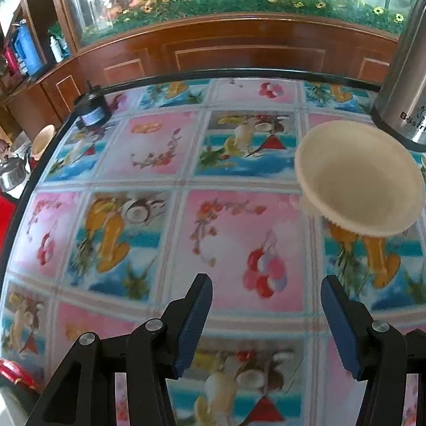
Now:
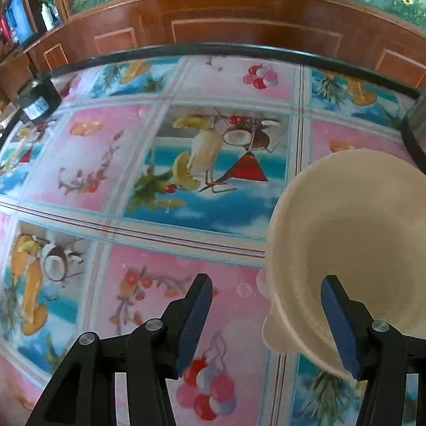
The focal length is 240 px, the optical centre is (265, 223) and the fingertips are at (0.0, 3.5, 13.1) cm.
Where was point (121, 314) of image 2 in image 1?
[199, 231]
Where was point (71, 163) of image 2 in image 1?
[140, 150]
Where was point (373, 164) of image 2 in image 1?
[347, 128]
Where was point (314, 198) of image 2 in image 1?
[316, 148]
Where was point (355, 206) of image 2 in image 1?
[343, 157]
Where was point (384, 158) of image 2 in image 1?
[356, 124]
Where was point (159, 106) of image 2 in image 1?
[204, 111]
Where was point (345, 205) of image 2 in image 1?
[337, 156]
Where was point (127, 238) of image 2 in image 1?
[200, 185]
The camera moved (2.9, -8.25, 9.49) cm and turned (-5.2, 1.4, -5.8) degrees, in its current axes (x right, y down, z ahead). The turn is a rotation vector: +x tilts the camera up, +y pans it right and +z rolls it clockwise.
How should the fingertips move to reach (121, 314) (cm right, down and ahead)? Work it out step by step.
Same point in image 1: (199, 231)
Lens distortion: too large to triangulate
Depth ≈ 13.5 cm
Right of the camera ≈ -9.9 cm
Down from the camera ≈ 6.3 cm
From the fingertips = (right, down, depth) − fingertips = (-9.9, 6.3, 13.5) − (0.0, 3.5, 13.1) = (-9.9, 2.8, 0.4) cm
Is that point where the fingertips would close? no
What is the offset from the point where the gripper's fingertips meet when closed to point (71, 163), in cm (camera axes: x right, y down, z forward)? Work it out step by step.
Same point in image 1: (140, 150)
Lens distortion: too large to triangulate
Depth ≈ 17.5 cm
Right of the camera ≈ -19.3 cm
Down from the camera ≈ -6.0 cm
From the fingertips = (right, down, depth) − fingertips = (-19.3, -6.0, 17.5) − (0.0, 3.5, 13.1) = (-19.3, -9.5, 4.4) cm
Is that point where the fingertips would close? no
